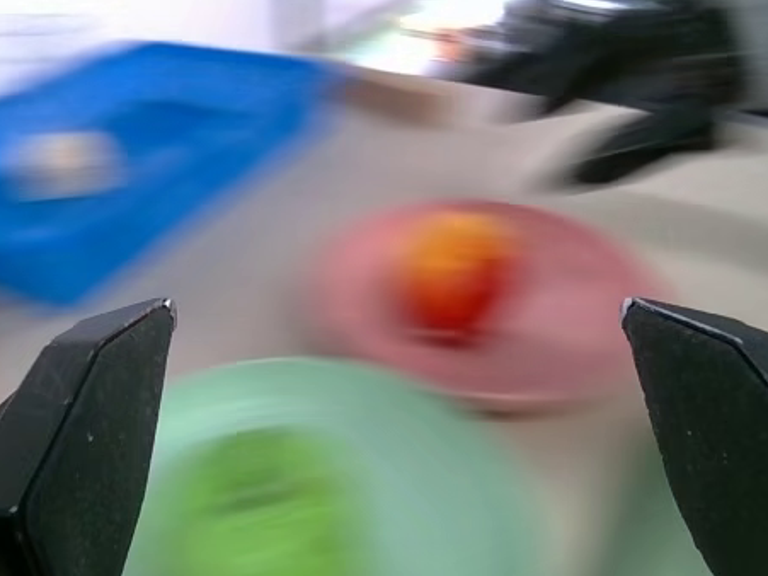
How far away from the viewer does the pale mint green round plate sit? -> About 25.5 cm.
The fruit at column 457, row 264 width? -> I'd say 5.6 cm.
From the camera, how far is the fruit at column 457, row 264? -> Close to 33.4 cm.
